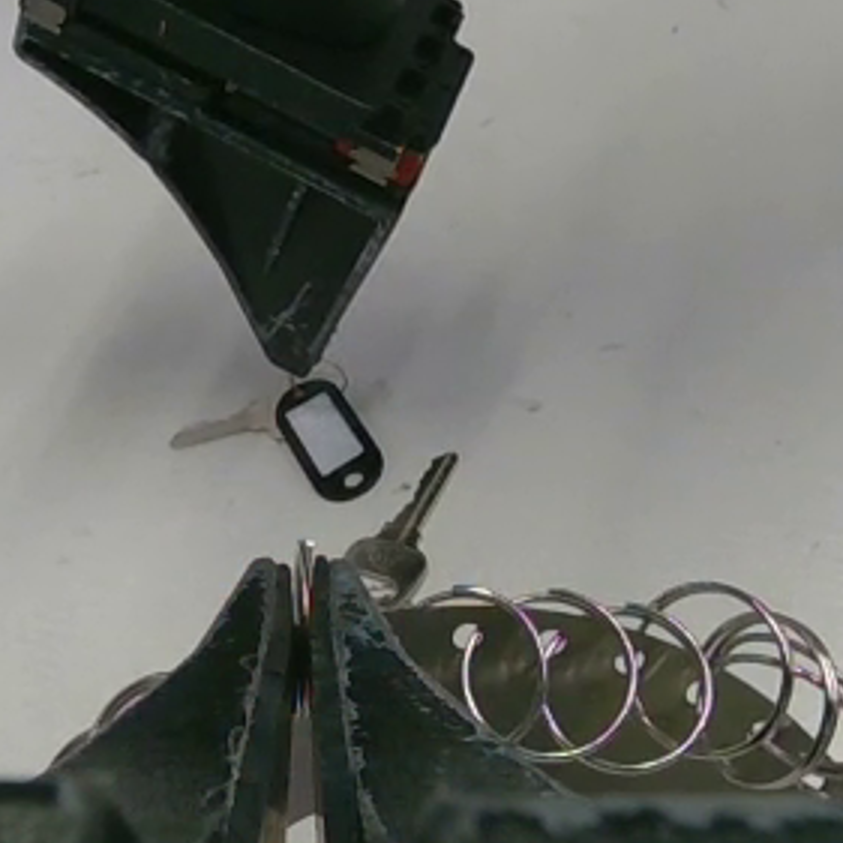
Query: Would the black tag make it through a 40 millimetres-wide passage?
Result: Yes
